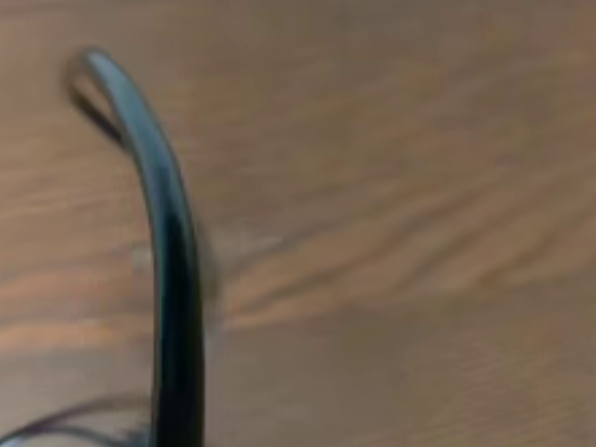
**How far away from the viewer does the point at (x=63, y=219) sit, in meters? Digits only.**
0.464

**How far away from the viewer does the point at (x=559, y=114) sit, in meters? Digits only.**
0.530

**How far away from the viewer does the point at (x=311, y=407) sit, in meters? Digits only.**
0.469

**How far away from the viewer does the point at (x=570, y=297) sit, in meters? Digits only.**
0.509

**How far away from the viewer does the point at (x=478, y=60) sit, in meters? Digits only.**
0.528

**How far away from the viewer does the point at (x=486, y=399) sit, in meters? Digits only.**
0.488

